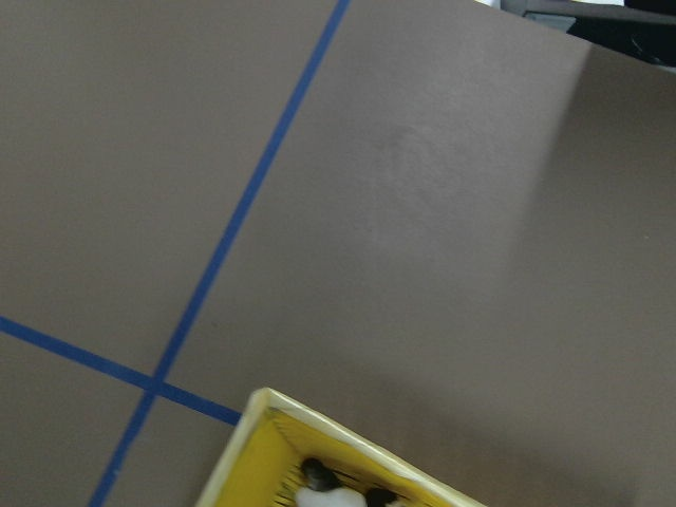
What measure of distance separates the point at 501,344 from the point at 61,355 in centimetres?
33.0

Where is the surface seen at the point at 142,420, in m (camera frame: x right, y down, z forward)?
(-0.142, 0.123, 0.353)

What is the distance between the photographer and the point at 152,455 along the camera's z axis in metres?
0.348

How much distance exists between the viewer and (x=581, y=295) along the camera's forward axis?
0.386 m

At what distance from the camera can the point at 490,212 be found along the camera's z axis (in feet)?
1.302

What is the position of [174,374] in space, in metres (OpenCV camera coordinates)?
(-0.121, 0.091, 0.360)

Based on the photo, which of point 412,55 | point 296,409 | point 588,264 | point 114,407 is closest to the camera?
point 296,409

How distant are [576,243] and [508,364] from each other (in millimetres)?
114

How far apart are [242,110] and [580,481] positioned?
0.389 meters

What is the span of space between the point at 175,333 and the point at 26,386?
112 mm

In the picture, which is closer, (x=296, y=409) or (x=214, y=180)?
(x=296, y=409)

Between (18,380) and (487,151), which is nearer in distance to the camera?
(18,380)

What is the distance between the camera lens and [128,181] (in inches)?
15.30

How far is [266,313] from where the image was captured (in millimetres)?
372

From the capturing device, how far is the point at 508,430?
1.190 ft

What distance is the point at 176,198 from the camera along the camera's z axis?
0.388m

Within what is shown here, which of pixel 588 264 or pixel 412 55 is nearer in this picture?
pixel 588 264

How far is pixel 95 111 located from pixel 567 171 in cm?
39.4

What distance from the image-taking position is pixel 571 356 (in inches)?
14.82

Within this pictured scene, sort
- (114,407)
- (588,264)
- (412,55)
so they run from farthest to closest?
(412,55)
(588,264)
(114,407)

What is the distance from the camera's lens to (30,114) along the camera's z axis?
396 mm

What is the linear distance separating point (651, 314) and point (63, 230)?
1.530 feet

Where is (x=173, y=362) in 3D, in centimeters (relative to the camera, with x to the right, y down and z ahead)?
(-12.2, 8.3, 36.2)
